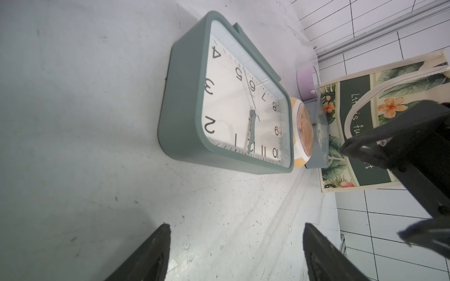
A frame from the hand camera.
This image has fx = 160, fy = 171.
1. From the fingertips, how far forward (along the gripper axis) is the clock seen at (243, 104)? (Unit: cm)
Approx. 7.2 centimetres
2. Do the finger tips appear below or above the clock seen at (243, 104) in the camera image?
Below
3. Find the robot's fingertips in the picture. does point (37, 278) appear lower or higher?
Lower
